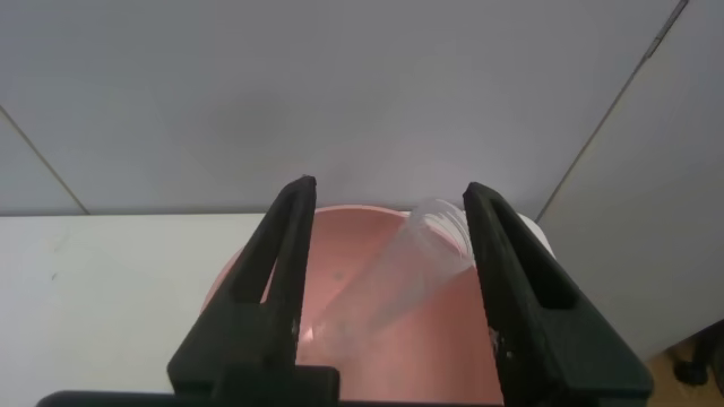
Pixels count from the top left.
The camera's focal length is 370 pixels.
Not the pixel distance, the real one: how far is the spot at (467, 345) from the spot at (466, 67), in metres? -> Best guess: 0.164 m.
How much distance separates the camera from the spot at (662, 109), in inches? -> Depth: 9.7 in.
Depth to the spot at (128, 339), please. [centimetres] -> Estimated at 23.6 cm.
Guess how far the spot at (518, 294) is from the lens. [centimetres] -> The depth is 8.9 cm.
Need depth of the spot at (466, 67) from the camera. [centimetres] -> It's 22.5 cm away.
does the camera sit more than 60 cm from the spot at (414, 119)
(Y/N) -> N.
